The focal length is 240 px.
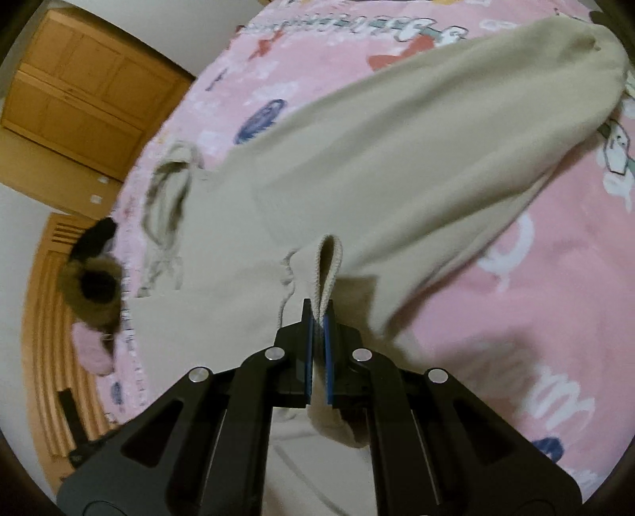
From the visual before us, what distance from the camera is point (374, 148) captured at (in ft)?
0.692

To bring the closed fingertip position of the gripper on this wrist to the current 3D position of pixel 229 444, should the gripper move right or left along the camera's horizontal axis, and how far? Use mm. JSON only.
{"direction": "left", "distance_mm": 22}

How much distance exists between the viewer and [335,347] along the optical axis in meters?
0.088

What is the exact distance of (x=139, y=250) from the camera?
58.7 centimetres

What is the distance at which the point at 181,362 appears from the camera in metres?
0.307

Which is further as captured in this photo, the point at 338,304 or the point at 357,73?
the point at 357,73

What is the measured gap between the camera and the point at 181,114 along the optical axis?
0.798 meters

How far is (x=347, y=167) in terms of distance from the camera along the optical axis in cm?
22.3

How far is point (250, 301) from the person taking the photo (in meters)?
0.246

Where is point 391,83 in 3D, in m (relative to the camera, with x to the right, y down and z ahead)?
(0.080, -0.182, 0.220)

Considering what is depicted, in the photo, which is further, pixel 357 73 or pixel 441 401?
pixel 357 73

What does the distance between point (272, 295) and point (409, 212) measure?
145 millimetres

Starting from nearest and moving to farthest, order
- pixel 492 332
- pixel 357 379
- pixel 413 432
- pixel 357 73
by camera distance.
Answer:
pixel 413 432 → pixel 357 379 → pixel 492 332 → pixel 357 73

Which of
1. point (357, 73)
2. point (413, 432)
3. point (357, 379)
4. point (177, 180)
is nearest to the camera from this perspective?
point (413, 432)

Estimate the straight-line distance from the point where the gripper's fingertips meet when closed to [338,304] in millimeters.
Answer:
46

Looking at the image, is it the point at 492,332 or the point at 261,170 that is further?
the point at 261,170

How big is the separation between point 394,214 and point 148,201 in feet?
2.094

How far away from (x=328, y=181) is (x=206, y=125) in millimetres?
494

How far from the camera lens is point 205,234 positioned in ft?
1.137

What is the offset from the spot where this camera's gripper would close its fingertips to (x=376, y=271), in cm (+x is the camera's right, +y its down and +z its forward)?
(4.1, -1.8, 5.0)

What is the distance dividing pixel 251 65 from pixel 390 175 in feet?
1.954

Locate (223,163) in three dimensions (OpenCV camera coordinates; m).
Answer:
(-0.154, -0.135, 0.361)

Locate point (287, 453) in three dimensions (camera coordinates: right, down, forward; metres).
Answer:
(-0.031, 0.201, 0.174)

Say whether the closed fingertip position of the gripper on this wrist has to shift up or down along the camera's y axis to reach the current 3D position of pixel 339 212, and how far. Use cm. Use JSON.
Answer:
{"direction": "up", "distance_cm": 6.7}

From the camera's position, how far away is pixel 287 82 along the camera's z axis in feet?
1.192
